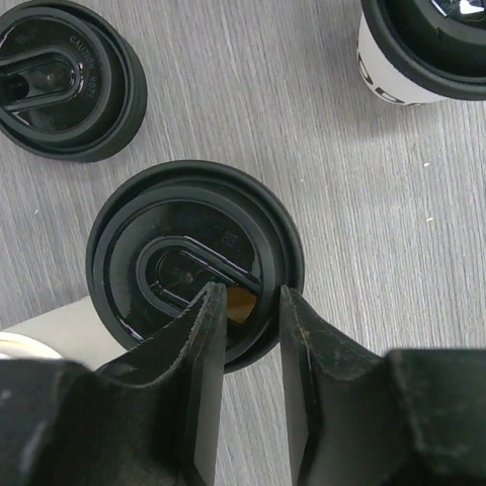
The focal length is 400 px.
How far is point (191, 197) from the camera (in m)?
0.141
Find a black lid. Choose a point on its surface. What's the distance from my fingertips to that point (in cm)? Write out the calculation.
Where the fingertips would meet: pixel (252, 294), depth ~ 14.9 cm
Black lid: pixel (186, 225), depth ~ 14.5 cm
Ahead = object depth - fingertip depth = 14.5 - 14.9 = -0.4 cm
Right of the fingertips ~ -2.4 cm
Down from the fingertips ~ -2.5 cm
Total distance = sqrt(ahead**2 + right**2 + down**2) = sqrt((-0.4)**2 + (-2.4)**2 + (-2.5)**2) = 3.5 cm
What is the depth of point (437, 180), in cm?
24.9
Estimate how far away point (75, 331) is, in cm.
19.7
